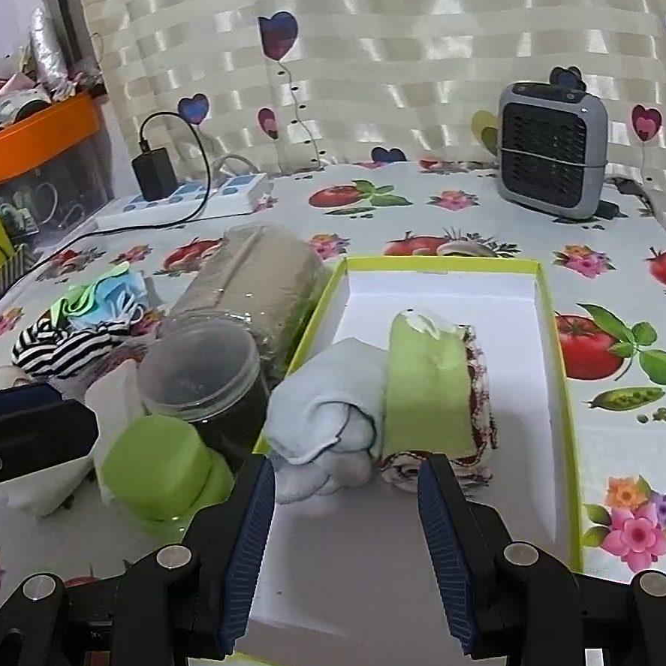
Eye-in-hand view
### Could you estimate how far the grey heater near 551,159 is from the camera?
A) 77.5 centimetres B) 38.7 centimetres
B

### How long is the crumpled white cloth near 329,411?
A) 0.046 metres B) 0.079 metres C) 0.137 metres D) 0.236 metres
B

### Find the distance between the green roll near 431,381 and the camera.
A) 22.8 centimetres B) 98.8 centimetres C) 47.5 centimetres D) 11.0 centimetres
A

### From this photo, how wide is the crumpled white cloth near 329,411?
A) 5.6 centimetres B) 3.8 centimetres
A

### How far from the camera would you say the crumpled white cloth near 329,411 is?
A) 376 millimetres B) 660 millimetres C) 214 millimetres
C

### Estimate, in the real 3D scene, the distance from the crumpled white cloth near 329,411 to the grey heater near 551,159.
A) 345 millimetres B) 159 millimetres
A

